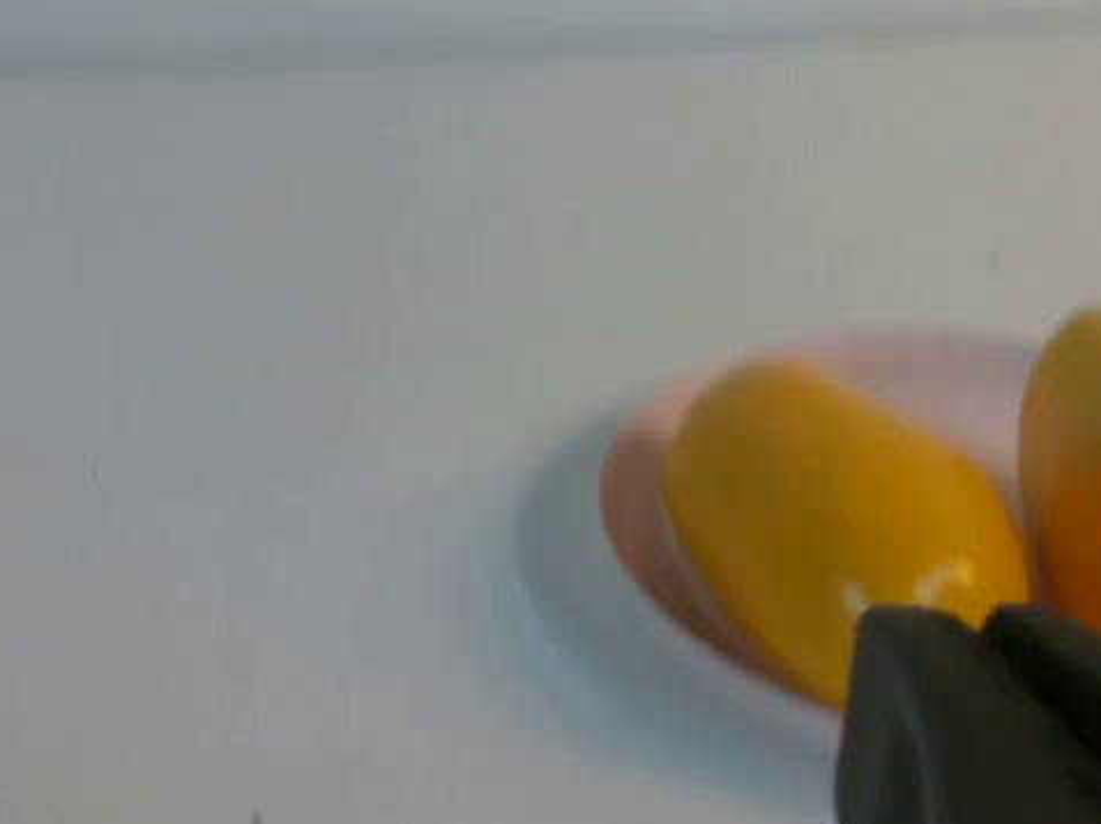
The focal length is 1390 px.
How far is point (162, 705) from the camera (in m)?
0.325
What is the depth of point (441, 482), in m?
0.402
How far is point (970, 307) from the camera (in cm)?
48.9
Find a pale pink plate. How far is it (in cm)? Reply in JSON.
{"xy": [957, 380], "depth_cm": 41.9}
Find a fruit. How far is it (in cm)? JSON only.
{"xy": [818, 507], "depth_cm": 29.8}
